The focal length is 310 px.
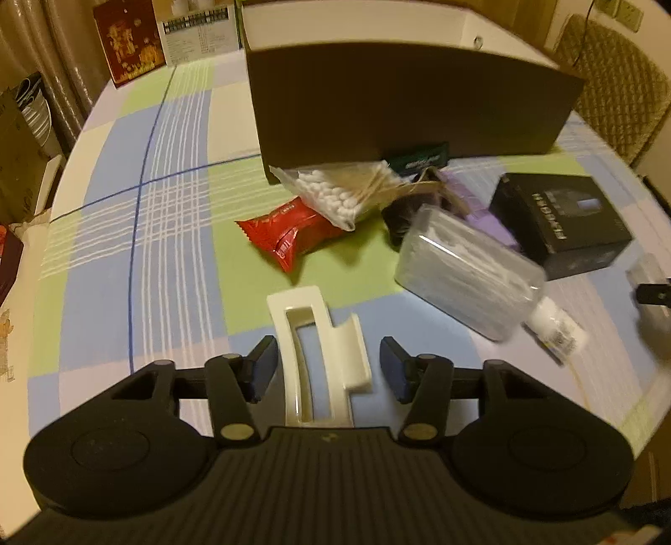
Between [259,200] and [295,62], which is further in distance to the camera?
[259,200]

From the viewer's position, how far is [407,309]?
206 millimetres

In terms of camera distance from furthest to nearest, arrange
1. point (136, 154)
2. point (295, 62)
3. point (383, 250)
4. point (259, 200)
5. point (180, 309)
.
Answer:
1. point (136, 154)
2. point (259, 200)
3. point (383, 250)
4. point (180, 309)
5. point (295, 62)

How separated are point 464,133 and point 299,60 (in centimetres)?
18.1

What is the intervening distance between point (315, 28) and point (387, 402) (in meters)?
0.442

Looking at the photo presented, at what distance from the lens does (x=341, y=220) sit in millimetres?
194

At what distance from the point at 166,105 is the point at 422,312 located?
1.388 ft

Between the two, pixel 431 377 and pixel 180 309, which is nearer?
pixel 431 377

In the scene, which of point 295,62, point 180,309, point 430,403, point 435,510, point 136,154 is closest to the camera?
point 435,510

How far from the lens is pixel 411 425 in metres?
0.063

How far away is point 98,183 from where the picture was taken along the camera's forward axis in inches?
10.90

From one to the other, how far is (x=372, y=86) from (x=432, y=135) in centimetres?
9.0

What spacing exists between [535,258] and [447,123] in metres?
0.145

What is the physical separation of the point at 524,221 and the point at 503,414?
18.7 cm

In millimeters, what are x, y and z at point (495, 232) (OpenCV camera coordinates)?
(118, -25, 202)

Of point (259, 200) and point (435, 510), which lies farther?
point (259, 200)

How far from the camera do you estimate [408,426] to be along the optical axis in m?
0.063

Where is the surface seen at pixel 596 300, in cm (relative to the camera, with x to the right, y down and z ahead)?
(24.1, 3.0, 20.6)

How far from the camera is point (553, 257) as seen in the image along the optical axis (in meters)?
0.184

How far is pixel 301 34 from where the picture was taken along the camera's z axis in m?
0.338

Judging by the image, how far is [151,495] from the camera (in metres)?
0.037

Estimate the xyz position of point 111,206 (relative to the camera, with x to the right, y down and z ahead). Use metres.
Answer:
(-0.224, -0.063, 0.258)

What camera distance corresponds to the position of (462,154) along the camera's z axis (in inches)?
11.44
